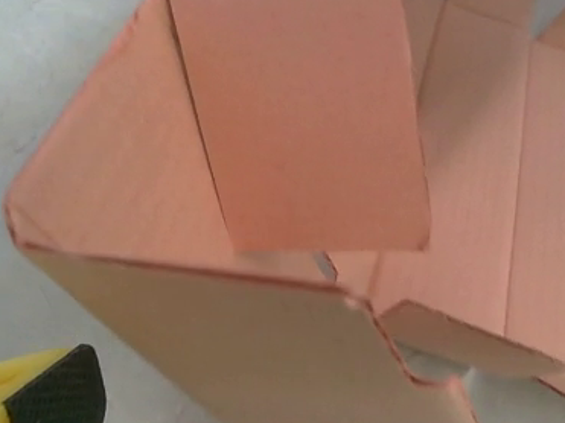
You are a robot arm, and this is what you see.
the paper box at x=294, y=93 depth (from camera):
9 cm
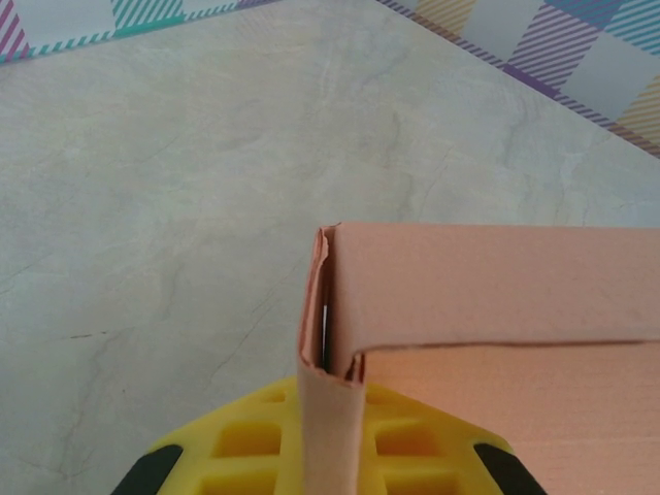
the point at x=91, y=357 depth (from camera):
21 cm
